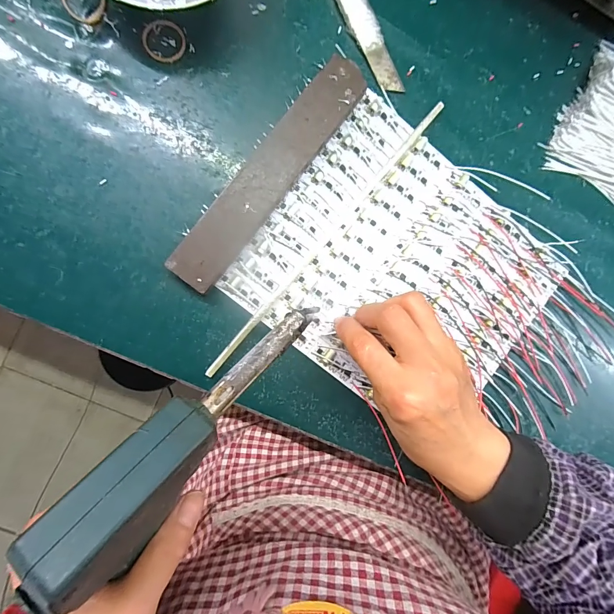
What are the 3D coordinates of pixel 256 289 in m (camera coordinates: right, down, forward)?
(-0.039, -0.014, 0.261)

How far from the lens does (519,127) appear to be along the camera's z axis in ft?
0.96

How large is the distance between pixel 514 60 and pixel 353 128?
6.17 inches

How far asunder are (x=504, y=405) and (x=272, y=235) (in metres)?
0.24

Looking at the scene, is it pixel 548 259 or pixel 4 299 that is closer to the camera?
pixel 4 299

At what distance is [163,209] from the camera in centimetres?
24.9

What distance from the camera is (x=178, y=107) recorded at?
9.89 inches

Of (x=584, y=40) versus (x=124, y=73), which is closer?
(x=124, y=73)

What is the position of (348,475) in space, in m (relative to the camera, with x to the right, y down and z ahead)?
(0.042, 0.168, 0.339)

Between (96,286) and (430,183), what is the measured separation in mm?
271

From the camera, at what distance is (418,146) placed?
0.27m

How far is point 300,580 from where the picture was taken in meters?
0.21

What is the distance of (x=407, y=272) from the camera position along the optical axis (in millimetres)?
278

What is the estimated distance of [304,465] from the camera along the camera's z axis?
0.34 metres

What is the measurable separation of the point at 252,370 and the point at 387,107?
230mm

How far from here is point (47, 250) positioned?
240 millimetres

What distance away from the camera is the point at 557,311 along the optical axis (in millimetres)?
296

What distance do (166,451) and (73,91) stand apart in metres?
0.26

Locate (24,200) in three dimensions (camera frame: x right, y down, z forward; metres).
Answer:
(-0.193, -0.073, 0.231)

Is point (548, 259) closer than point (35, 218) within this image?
No

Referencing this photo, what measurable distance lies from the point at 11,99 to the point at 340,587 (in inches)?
15.21
